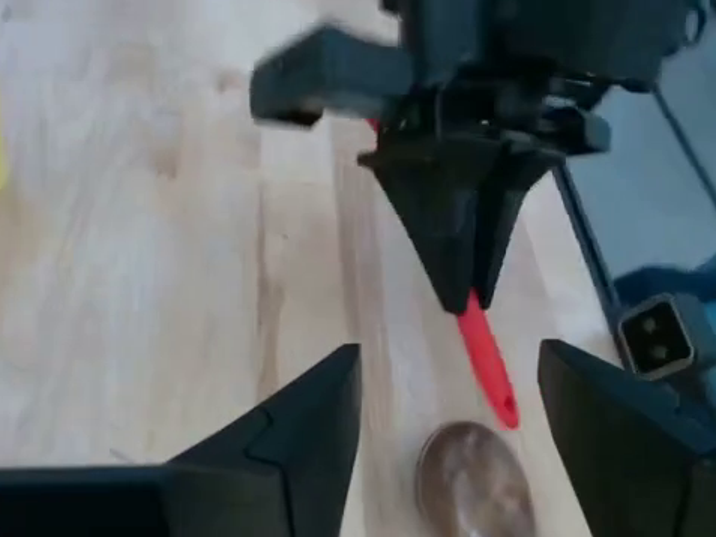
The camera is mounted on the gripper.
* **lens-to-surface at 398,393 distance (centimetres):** 25.4
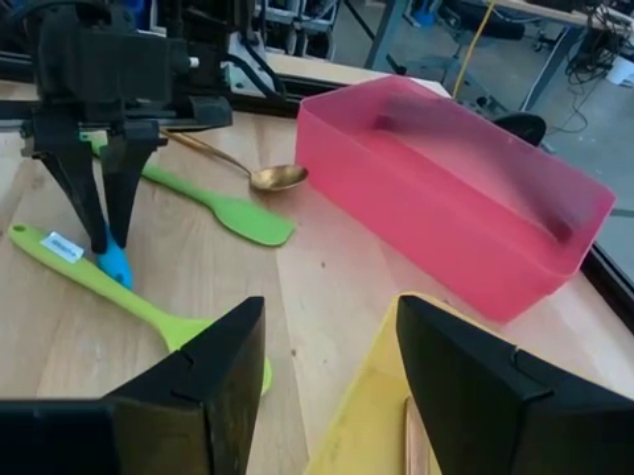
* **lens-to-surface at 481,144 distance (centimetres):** 47.6
